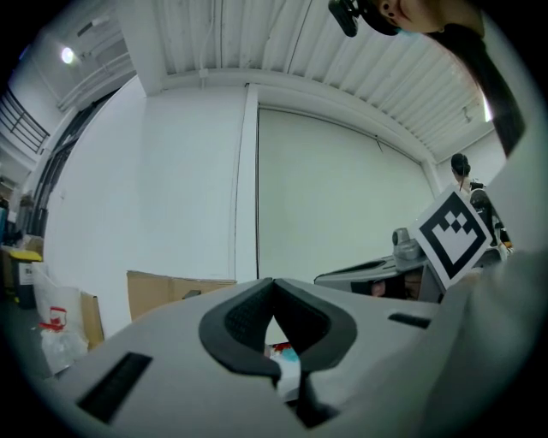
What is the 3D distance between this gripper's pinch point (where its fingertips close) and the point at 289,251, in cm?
79.4

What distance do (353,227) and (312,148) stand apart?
0.860 meters

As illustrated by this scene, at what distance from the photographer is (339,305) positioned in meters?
0.060

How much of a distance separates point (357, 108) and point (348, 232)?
1631 mm

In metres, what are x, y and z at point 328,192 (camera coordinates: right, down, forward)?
(0.483, -0.219, 1.073)

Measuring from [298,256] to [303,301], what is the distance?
85.3 centimetres

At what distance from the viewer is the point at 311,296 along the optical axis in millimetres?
73

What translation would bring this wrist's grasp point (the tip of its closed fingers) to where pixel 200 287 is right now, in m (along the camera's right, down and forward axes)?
(-0.339, 0.272, 0.393)

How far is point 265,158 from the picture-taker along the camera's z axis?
1.047 m

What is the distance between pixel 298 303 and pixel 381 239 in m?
1.479

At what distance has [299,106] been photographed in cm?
123.0

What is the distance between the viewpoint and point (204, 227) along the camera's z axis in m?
0.614

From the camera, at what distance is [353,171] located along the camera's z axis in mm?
1218

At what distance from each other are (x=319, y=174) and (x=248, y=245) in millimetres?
904

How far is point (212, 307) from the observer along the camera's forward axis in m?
0.060

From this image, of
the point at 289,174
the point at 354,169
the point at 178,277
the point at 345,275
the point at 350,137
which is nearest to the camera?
the point at 345,275

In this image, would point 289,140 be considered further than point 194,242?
Yes

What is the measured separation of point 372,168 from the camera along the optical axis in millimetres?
1318

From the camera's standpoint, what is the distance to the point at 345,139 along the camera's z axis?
1.353 metres

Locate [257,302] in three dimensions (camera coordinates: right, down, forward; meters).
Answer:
(-0.011, 0.060, 0.081)

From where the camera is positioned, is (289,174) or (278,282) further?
(289,174)

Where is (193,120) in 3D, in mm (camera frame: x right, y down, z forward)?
(-631, -773, 790)

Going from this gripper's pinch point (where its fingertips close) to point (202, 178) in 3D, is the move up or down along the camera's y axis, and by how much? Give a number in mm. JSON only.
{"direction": "up", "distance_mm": 278}

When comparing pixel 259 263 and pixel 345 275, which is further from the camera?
pixel 259 263

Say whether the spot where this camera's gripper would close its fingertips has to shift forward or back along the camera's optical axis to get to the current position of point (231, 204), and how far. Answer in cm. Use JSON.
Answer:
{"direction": "forward", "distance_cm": 56.2}

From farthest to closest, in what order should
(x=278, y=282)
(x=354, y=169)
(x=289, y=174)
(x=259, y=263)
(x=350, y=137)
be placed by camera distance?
1. (x=350, y=137)
2. (x=354, y=169)
3. (x=289, y=174)
4. (x=259, y=263)
5. (x=278, y=282)

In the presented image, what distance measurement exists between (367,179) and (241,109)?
4.789 ft
